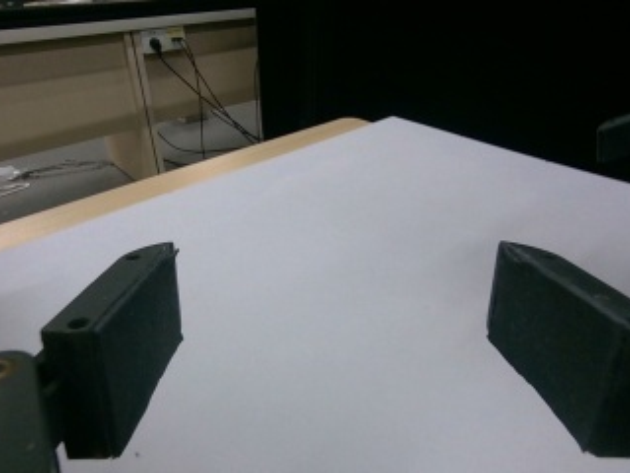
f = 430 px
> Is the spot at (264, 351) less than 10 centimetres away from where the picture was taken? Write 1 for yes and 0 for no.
0
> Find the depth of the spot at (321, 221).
42.9 centimetres
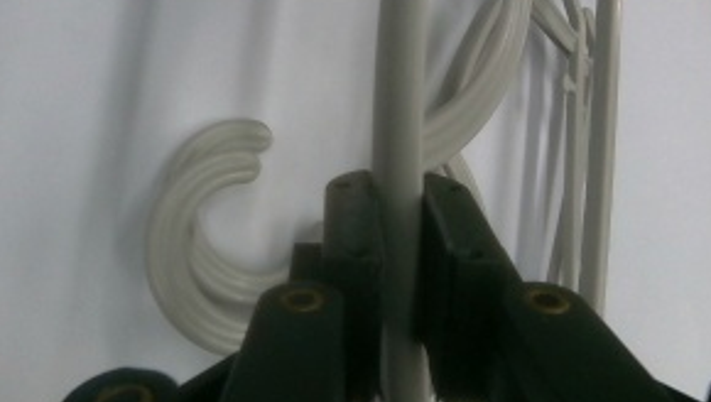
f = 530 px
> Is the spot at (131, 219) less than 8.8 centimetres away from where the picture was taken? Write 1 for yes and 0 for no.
0
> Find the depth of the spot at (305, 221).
20.1 centimetres
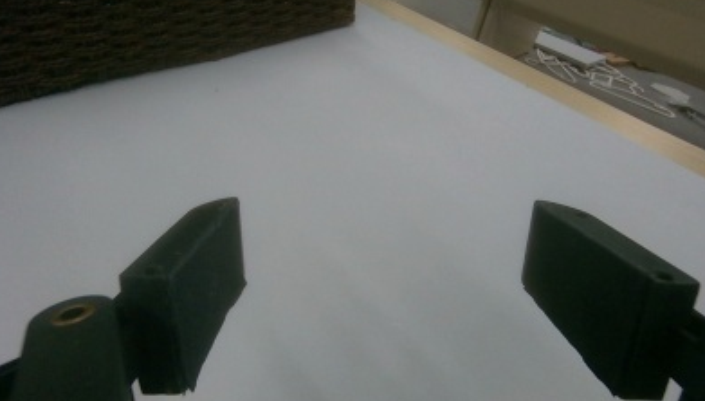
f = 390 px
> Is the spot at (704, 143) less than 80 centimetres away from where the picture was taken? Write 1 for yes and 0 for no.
0
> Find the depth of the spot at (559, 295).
8.8 centimetres
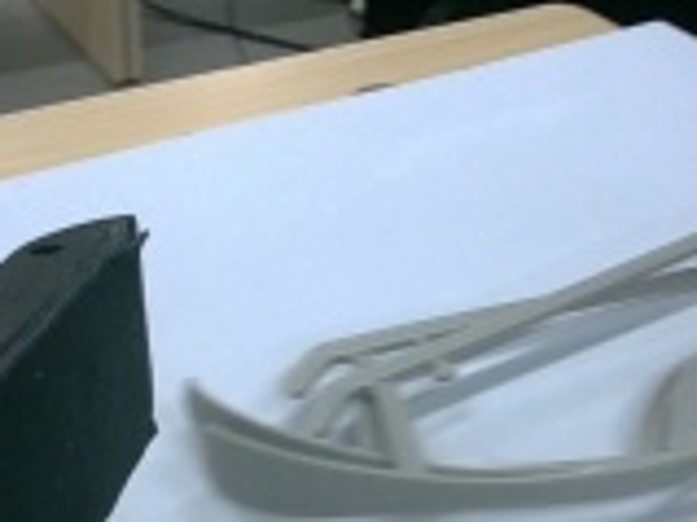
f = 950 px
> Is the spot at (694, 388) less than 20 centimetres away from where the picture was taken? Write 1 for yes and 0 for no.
0
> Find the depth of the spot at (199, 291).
42.1 centimetres
